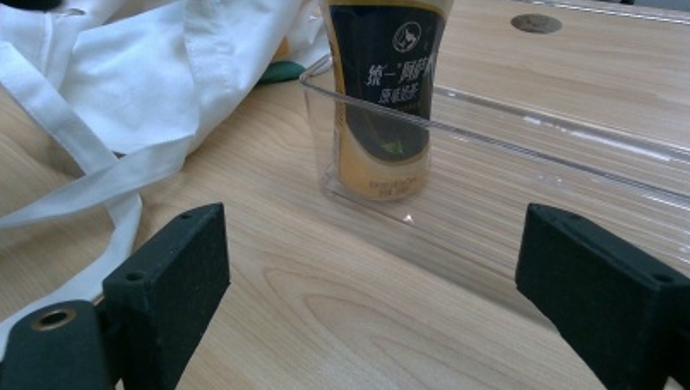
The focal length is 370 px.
Quick one: depth of the surface at (172,286)?
0.069 metres
Is the camera closer to the surface at (309,100) than to the surface at (52,118)? Yes or no?
Yes
Please report the distance between the lens and the bottle at (386,96).
0.185 metres
